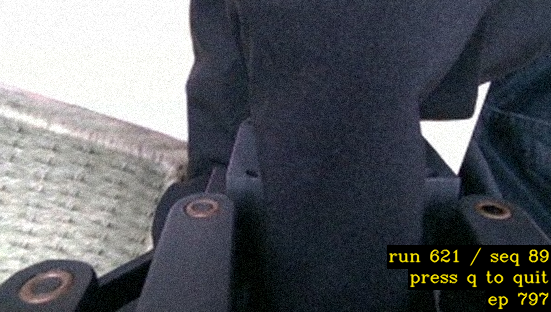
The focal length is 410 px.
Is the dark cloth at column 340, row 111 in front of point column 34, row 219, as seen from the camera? yep
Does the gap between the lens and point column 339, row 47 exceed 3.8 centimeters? yep
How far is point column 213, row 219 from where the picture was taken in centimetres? 7.5 centimeters
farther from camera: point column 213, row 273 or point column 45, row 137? point column 45, row 137
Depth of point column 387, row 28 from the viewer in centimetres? 7.0 centimeters
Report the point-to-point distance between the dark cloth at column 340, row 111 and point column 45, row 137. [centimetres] 28.9 centimeters
